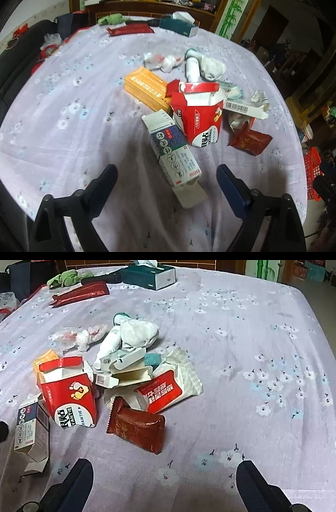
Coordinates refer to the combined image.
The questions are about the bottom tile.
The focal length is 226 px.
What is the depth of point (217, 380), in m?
0.328
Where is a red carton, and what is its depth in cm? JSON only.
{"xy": [69, 395], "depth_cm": 26.5}
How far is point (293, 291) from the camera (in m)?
0.579
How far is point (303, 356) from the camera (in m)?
0.361
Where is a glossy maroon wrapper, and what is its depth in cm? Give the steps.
Location: (137, 430)
Endpoints: (130, 442), (144, 411)
Size in pixels = √((144 - 130)² + (442 - 411)²) = 34 px
Actual size ≈ 3.9 cm
Distance from the camera = focal length · actual size / size in pixels = 226 · 3.9 / 34 = 25.9 cm
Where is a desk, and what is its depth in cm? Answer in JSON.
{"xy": [261, 376], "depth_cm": 33.0}
